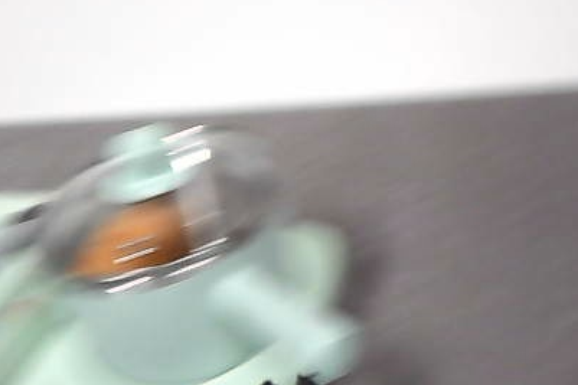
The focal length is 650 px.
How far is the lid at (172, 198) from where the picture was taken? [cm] 39.3 cm.
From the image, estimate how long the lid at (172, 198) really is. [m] About 0.150 m, I think.
